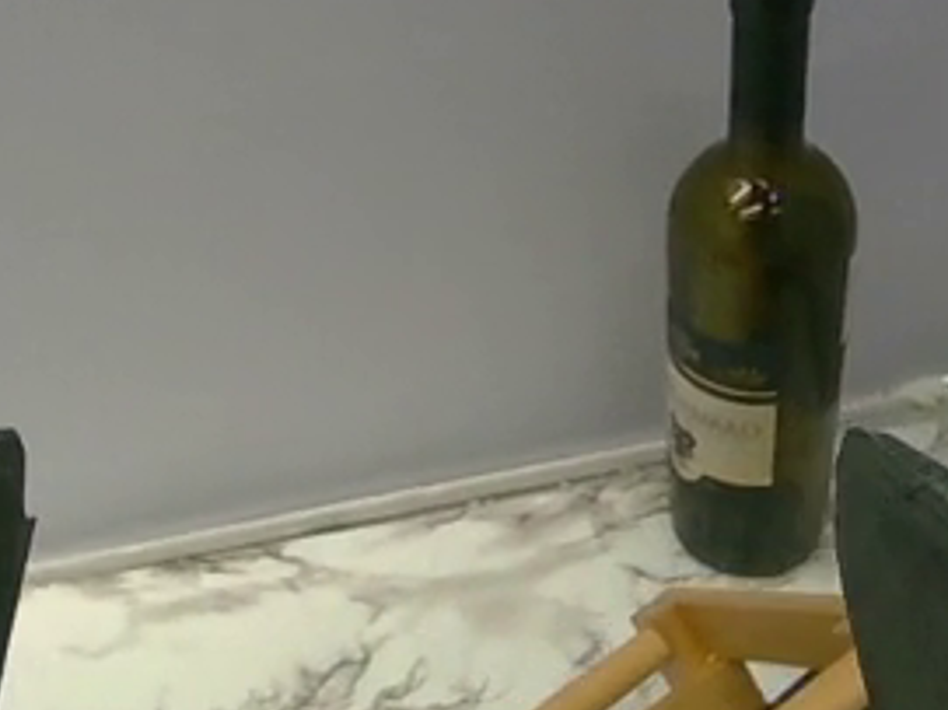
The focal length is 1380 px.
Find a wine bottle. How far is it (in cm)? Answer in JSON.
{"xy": [760, 246], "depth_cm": 51.6}
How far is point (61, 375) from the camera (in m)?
0.62
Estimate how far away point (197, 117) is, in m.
0.55
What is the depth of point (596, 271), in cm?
64.2
